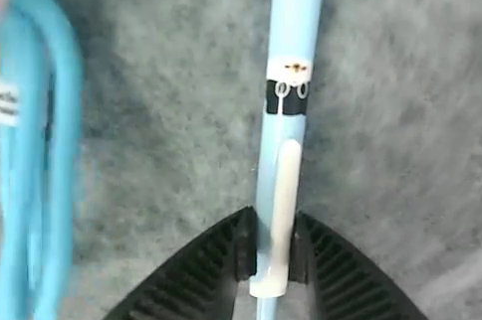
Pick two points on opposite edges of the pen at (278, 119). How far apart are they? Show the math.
Physical size: about 1.1 cm
Edge pixels: (262, 118), (305, 122)
Apparent size = sqrt((305 - 262)^2 + (122 - 118)^2) = 43 px
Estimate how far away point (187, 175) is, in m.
0.124
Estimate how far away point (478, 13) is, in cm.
11.1
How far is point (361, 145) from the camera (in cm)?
12.2
